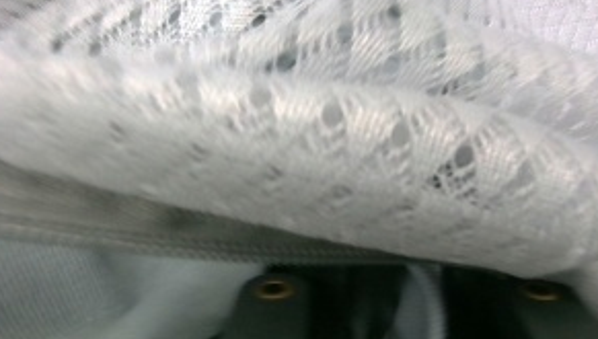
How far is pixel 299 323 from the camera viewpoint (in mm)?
62

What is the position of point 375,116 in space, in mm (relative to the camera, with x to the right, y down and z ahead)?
(10, -7, 60)

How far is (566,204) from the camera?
0.060 meters

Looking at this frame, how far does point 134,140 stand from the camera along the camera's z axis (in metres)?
0.061

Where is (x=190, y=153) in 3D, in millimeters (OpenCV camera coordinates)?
(-14, -2, 60)

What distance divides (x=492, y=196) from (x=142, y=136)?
0.047 m

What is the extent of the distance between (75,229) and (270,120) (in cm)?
4.1

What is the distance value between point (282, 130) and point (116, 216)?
0.036 metres

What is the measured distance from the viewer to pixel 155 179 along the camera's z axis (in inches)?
2.48

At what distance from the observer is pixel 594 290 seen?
0.066 meters

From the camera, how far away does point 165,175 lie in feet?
0.204

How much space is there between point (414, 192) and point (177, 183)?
32mm

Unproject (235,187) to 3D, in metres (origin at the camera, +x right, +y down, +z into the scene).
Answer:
(-0.008, 0.003, 0.061)

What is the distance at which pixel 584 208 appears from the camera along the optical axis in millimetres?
61

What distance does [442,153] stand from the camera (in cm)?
5.9

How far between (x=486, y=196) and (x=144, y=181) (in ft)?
0.154

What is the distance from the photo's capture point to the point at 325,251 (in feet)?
0.251
